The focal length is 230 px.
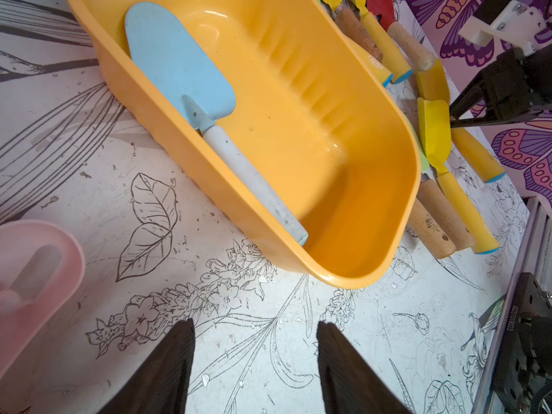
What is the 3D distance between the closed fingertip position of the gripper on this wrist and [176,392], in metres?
0.034

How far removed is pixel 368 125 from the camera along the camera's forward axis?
0.705ft

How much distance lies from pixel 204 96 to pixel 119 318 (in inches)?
5.86

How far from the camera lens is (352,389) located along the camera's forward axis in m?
0.069

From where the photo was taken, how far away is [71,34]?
0.149 meters

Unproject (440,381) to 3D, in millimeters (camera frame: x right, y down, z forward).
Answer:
(162, 162, 248)

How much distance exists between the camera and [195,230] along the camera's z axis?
0.161 meters

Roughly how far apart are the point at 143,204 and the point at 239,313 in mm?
96

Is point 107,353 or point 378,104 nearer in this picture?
point 107,353

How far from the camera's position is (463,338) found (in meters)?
0.283

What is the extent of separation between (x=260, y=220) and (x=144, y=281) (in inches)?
3.38

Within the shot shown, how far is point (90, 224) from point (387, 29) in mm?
446

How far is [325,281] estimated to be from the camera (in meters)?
0.119

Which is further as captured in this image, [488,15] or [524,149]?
[524,149]

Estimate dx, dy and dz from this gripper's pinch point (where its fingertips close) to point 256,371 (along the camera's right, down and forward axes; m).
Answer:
(-0.006, 0.057, 0.065)

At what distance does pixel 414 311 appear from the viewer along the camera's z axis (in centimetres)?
25.4

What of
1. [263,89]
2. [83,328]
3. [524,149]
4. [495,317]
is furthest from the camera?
[524,149]

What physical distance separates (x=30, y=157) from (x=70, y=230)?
4.7 centimetres

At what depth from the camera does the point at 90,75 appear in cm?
15.0

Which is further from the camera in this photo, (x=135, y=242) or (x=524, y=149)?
(x=524, y=149)

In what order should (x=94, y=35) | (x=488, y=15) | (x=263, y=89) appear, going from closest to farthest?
(x=94, y=35) < (x=263, y=89) < (x=488, y=15)

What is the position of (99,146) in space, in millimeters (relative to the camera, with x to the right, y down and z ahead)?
(-117, -37, 143)

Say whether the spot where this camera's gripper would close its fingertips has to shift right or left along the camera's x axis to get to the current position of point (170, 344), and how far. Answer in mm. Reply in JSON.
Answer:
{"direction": "left", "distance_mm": 28}

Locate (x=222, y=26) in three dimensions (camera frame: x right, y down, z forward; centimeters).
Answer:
(-5.0, -15.6, 20.7)

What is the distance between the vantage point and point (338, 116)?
0.223 metres

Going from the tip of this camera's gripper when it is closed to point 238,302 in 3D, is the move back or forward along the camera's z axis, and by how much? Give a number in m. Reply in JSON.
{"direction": "forward", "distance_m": 0.070}

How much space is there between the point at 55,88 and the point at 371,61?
0.929ft
